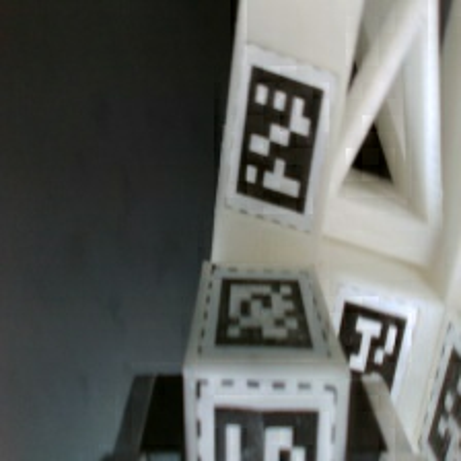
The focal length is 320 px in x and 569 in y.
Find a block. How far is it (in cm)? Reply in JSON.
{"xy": [266, 373], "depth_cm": 6.2}
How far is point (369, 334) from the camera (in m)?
0.098
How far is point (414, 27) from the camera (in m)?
0.091
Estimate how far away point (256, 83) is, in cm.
8.4
